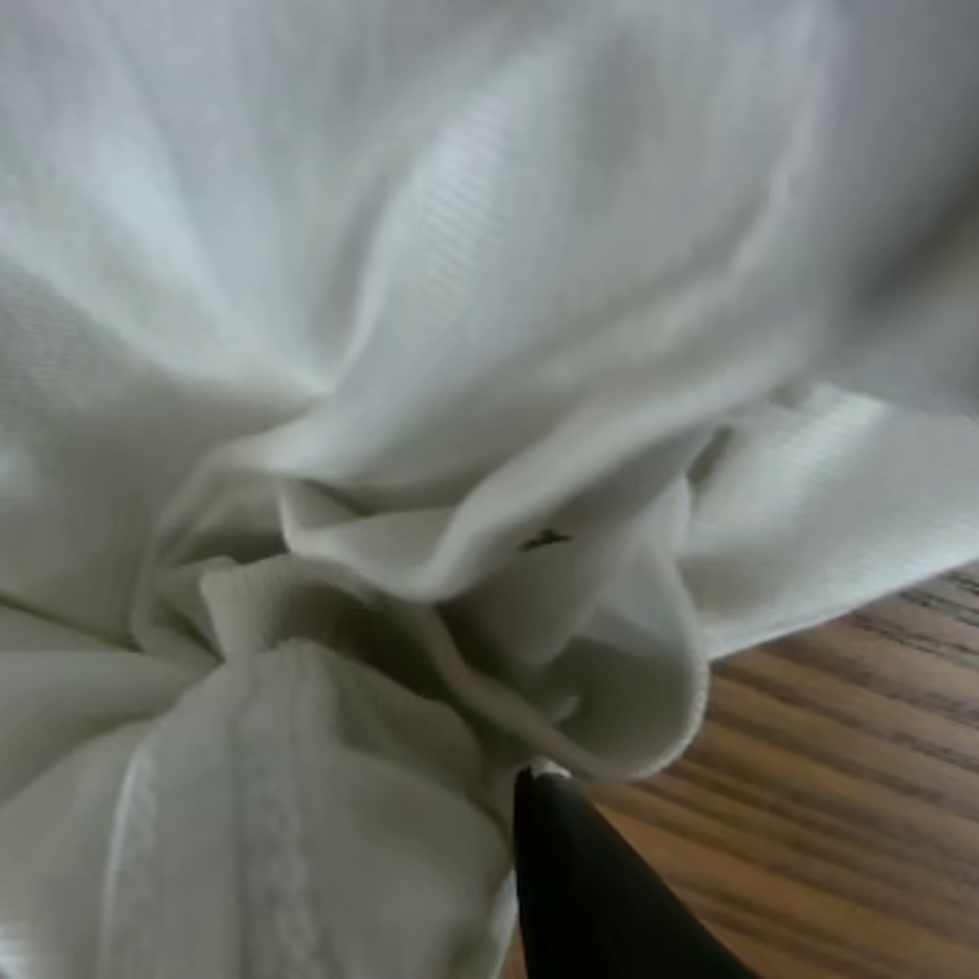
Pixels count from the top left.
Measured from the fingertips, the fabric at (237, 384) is 0.052 m away.
